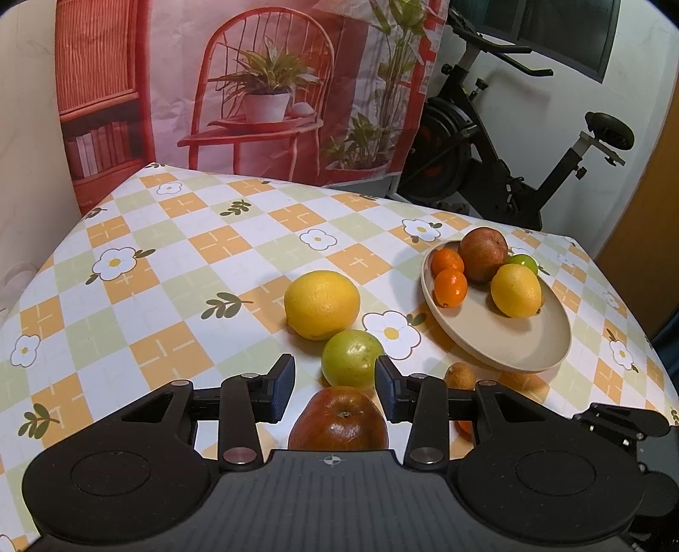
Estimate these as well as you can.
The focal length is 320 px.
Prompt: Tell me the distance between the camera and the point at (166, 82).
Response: 51.7 centimetres.

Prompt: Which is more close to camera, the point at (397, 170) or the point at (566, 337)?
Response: The point at (566, 337).

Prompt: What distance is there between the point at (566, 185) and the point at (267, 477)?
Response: 155.2 centimetres.

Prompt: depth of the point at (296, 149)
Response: 89.8 centimetres.

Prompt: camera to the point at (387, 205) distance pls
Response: 46.7 centimetres.

